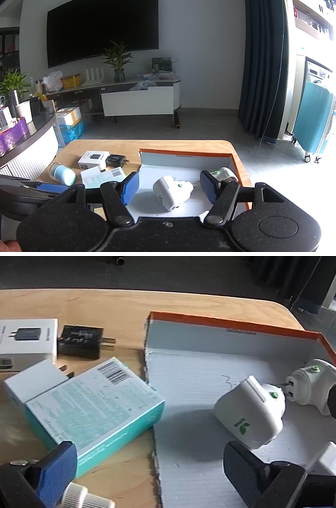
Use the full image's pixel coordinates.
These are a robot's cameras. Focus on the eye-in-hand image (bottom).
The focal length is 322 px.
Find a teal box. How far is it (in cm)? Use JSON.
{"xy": [95, 413], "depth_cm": 23.7}
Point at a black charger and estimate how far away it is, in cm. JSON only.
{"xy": [82, 341], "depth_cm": 30.9}
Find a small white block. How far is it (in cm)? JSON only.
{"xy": [330, 457], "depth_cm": 22.4}
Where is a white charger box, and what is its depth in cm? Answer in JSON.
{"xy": [22, 342], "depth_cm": 28.6}
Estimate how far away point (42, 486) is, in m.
0.097
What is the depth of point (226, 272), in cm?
136.2
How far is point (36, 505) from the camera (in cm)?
7.3
